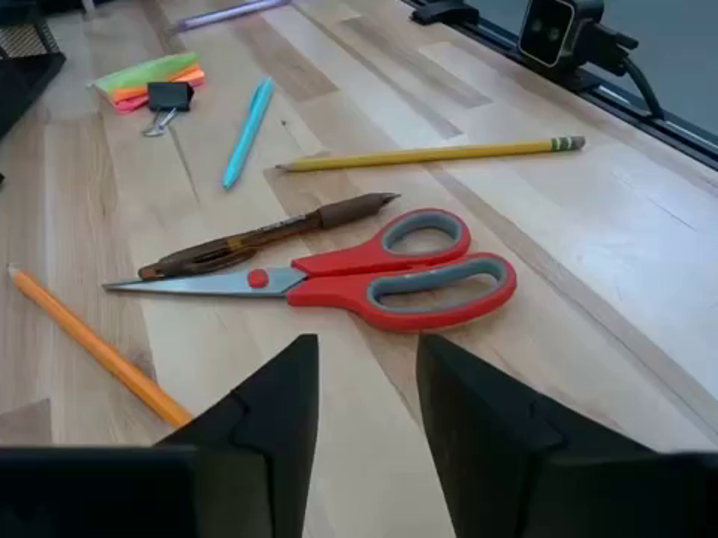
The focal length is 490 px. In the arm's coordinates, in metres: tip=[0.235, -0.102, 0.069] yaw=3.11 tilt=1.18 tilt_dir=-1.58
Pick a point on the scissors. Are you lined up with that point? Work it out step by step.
Scissors: pixel (341, 278)
Where the gripper would land if it went straight down: (373, 510)
Offset right in the image ≈ -0.008 m
Offset up in the image ≈ 0.100 m
Image right, in the arm's axes = (cos(yaw), sin(yaw)) = (cos(3.11), sin(3.11)) = (-1.000, 0.032)
Image up, in the arm's axes = (-sin(yaw), cos(yaw)) = (-0.032, -1.000)
Move = offset right * image right + offset up * image up = -0.008 * (-1.000, 0.032) + 0.100 * (-0.032, -1.000) = (0.005, -0.100) m
New position = tip + move = (0.235, -0.102) + (0.005, -0.100) = (0.240, -0.202) m
Length of the move = sqrt(0.005^2 + (-0.100)^2) = 0.100 m
Lined up (within 0.02 m)? 0.100 >= 0.02, so no
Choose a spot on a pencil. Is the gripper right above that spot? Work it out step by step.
Pencil: pixel (165, 405)
Where the gripper would land if it went straight down: (373, 510)
Offset right in the image ≈ -0.080 m
Offset up in the image ≈ 0.039 m
Image right, in the arm's axes = (cos(yaw), sin(yaw)) = (cos(3.11), sin(3.11)) = (-1.000, 0.032)
Image up, in the arm's axes = (-sin(yaw), cos(yaw)) = (-0.032, -1.000)
Move = offset right * image right + offset up * image up = -0.080 * (-1.000, 0.032) + 0.039 * (-0.032, -1.000) = (0.079, -0.042) m
New position = tip + move = (0.235, -0.102) + (0.079, -0.042) = (0.314, -0.144) m
Length of the move = sqrt(0.079^2 + (-0.042)^2) = 0.089 m
Lined up (within 0.02 m)? 0.089 >= 0.02, so no
